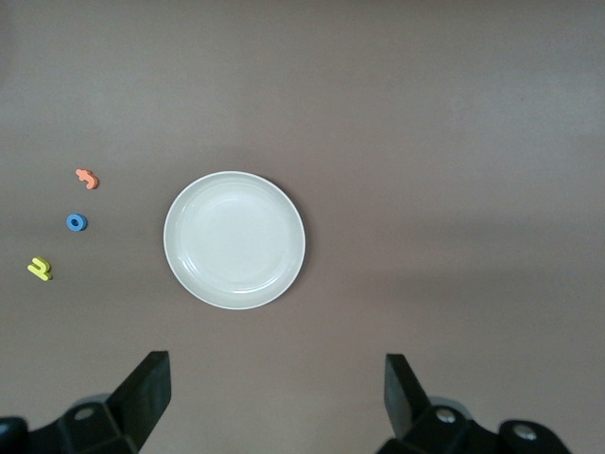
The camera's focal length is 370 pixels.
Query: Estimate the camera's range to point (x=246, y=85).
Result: 49.0 centimeters.
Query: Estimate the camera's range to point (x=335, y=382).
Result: 57.9 centimeters.
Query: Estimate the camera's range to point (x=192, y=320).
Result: 56.5 centimeters.
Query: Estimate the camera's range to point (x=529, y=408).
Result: 57.6 centimeters.
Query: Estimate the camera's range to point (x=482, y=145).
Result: 49.5 centimeters.
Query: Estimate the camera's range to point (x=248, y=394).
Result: 58.9 centimeters.
